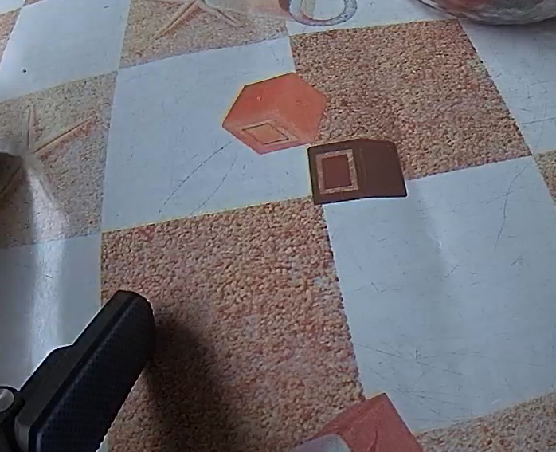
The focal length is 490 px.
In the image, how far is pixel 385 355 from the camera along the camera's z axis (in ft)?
0.365

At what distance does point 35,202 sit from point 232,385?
0.282ft

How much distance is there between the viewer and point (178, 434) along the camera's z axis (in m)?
0.109

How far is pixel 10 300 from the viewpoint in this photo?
13.0 cm

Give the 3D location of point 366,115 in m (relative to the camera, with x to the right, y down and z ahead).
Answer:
(0.027, -0.033, 0.144)

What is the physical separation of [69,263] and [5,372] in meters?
0.038

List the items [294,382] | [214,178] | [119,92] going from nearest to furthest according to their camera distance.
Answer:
[294,382] < [214,178] < [119,92]

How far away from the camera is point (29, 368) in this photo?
120 mm

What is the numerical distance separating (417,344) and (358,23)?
11.5 cm

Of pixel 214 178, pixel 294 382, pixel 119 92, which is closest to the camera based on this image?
pixel 294 382

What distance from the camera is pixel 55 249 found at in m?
0.136

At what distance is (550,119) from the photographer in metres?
0.134

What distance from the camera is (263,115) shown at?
0.149m

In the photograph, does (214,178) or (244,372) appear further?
(214,178)

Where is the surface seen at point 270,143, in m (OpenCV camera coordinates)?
(-0.002, -0.024, 0.144)

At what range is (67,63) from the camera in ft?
0.576

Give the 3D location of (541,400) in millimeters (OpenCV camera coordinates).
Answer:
(60, 44, 99)

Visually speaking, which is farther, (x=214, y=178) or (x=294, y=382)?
(x=214, y=178)

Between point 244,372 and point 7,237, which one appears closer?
point 244,372

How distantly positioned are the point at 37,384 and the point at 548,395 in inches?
4.31

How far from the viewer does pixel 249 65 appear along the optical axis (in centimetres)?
16.1

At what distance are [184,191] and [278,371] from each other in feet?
0.189

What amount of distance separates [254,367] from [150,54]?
11.8cm
